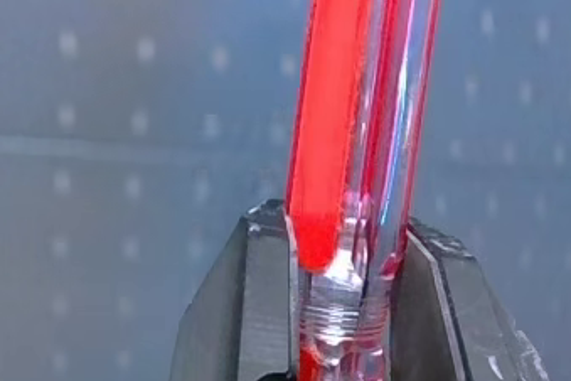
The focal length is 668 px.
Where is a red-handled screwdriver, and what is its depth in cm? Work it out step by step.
Pixel: (351, 130)
Endpoints: (293, 137), (416, 155)
Span in pixels = √((416 − 293)² + (155 − 137)²) = 124 px
Real span ≈ 2.1 cm
Depth = focal length × real span ÷ span in pixels = 668 × 2.1 ÷ 124 = 11.3 cm
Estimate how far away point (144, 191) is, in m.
0.23
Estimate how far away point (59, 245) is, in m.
0.23
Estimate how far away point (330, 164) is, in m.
0.11
